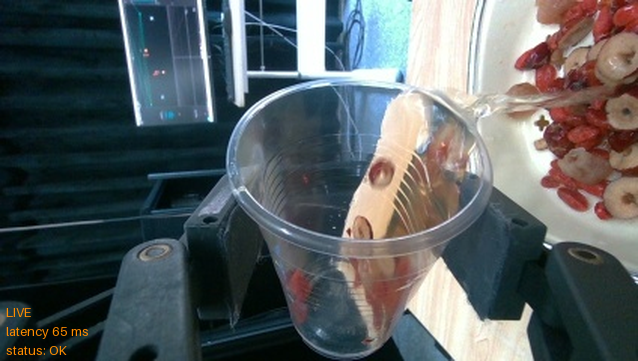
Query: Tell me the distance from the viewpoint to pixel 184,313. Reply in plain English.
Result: Roughly 0.05 metres.
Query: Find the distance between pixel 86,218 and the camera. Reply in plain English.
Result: Maybe 1.96 metres.
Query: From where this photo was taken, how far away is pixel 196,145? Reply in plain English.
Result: 2.00 metres.
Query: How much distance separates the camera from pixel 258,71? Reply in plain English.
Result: Depth: 1.65 metres.
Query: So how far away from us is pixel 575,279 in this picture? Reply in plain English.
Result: 0.06 metres.
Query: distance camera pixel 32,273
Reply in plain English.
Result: 1.95 metres.
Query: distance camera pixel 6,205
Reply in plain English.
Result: About 1.86 metres.
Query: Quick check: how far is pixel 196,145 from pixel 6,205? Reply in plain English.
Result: I get 1.10 metres.
